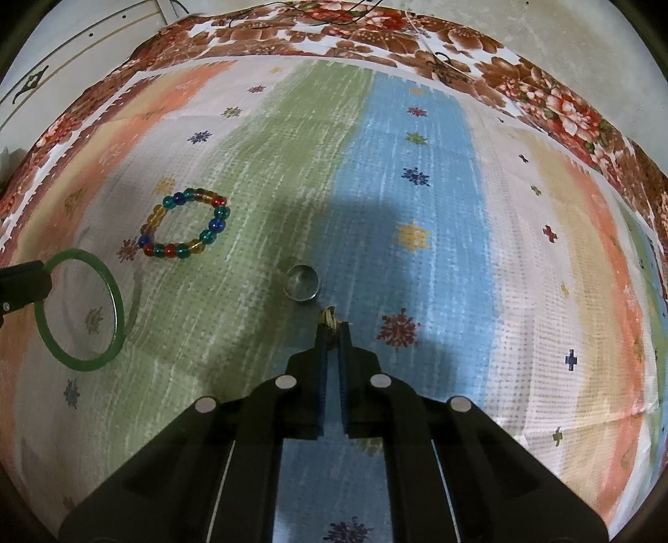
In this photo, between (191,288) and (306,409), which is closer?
(306,409)

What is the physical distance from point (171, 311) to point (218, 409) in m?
0.086

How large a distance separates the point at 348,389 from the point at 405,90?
33.5 centimetres

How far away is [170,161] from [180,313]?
144 mm

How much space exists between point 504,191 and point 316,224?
17.4cm

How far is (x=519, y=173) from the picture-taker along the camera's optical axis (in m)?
0.209

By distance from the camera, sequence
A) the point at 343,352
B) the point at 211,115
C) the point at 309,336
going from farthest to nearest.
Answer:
the point at 211,115 → the point at 309,336 → the point at 343,352

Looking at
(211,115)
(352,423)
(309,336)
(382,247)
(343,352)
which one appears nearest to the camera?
(352,423)

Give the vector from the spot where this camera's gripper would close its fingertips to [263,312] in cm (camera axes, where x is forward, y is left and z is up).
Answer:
(0.1, 3.9, 1.4)

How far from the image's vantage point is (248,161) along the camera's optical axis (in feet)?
0.587

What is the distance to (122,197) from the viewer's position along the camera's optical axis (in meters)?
0.159

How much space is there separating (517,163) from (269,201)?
266 millimetres

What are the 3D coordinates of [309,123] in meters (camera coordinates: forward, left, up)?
(0.207, 0.023, 0.134)

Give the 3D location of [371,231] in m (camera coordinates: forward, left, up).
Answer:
(0.156, -0.023, 0.024)

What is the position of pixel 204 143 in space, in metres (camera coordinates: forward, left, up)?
(0.189, 0.118, 0.114)

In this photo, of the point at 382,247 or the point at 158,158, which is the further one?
the point at 158,158

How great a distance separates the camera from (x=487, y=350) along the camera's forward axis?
0.124m

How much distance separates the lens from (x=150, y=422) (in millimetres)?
93

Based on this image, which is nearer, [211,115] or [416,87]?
[211,115]

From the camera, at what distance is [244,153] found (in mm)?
184

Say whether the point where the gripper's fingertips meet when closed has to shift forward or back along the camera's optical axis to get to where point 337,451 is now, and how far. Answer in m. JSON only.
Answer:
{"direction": "back", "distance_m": 0.030}

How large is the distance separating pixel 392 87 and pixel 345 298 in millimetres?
287

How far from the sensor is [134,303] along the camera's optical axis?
12.4 centimetres

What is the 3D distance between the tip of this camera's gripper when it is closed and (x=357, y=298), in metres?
0.025

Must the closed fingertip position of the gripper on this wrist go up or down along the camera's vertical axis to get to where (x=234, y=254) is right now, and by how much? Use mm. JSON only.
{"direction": "up", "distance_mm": 45}

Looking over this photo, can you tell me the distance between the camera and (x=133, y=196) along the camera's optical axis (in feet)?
0.525

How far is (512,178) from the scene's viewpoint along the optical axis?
0.200 m
